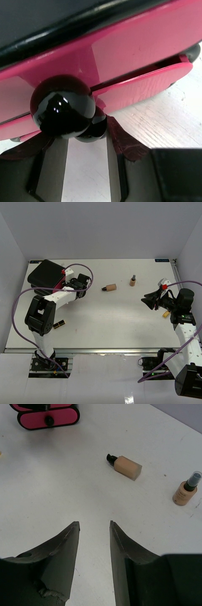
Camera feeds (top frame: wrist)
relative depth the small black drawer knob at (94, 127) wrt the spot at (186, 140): -8cm
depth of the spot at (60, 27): 6cm
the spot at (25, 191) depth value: 6cm
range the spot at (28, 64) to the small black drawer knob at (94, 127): 8cm
